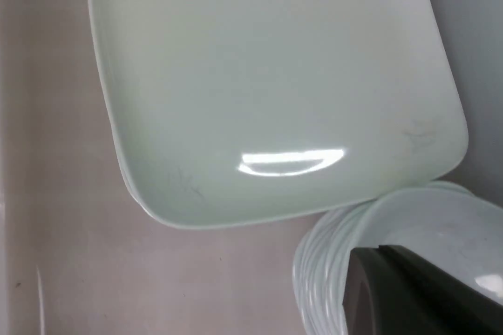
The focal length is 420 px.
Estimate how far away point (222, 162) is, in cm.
27.9
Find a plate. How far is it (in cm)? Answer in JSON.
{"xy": [272, 107], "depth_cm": 30.1}
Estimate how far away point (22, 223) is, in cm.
30.0
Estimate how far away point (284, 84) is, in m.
0.31
